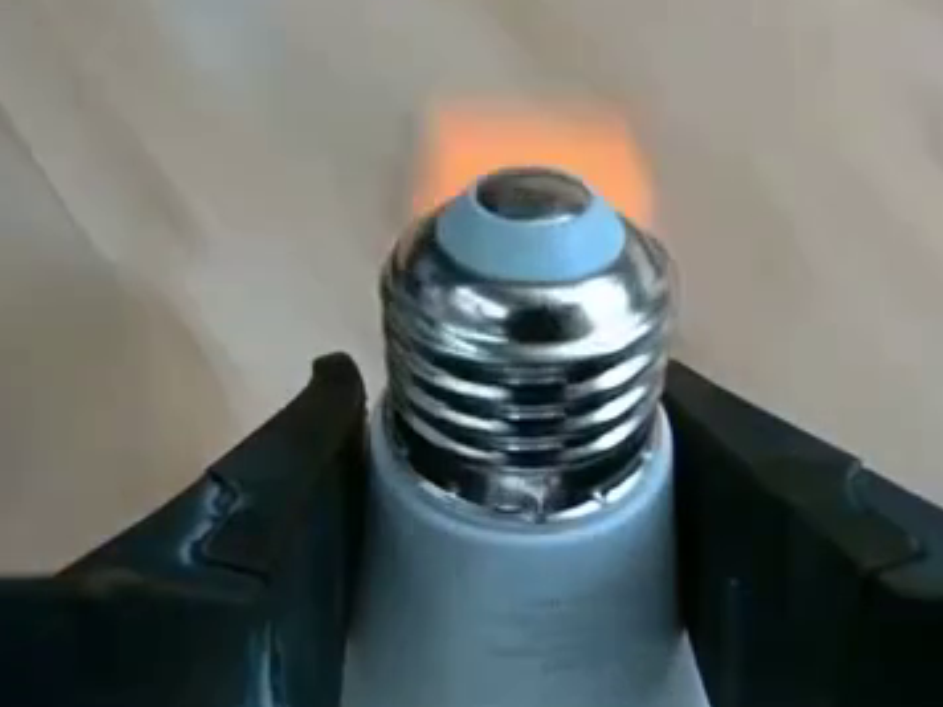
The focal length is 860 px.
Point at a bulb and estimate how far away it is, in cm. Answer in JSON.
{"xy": [515, 610], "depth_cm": 7.7}
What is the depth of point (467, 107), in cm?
35.0
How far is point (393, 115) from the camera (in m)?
0.357
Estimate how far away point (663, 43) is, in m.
0.338
